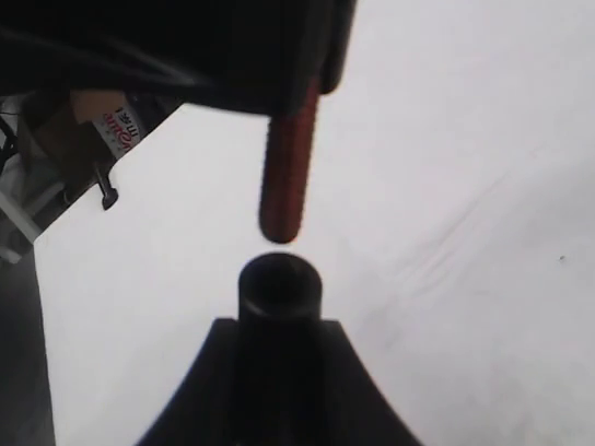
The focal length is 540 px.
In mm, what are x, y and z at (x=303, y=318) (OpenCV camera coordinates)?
(1, 17, 95)

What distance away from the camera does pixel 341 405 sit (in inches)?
3.28

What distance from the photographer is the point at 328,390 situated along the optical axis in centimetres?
8.8

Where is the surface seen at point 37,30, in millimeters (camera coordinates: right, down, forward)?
(-40, -30, 82)

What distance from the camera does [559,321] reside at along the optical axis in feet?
0.855

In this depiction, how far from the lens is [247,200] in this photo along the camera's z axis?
42.5 centimetres

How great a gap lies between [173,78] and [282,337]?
0.155 ft

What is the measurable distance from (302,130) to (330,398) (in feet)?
0.141

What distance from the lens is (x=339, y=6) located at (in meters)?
0.080

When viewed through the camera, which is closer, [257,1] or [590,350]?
[257,1]

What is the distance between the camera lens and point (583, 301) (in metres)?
0.259

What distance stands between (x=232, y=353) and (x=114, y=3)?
0.062 metres

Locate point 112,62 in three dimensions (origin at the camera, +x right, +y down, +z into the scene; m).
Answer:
(-0.028, -0.024, 0.080)

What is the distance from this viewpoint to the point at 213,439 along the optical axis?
77 mm

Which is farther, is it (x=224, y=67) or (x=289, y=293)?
(x=289, y=293)

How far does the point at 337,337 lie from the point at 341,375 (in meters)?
0.014

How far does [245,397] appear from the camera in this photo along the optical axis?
4.15 inches

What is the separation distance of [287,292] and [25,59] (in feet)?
0.196

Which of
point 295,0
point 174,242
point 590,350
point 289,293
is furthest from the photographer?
point 174,242

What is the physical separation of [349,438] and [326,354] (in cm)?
2.2

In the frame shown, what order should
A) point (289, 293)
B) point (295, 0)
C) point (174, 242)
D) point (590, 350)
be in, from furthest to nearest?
point (174, 242) > point (590, 350) > point (289, 293) > point (295, 0)

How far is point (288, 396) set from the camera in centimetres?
10.3

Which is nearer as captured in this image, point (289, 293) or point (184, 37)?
point (184, 37)
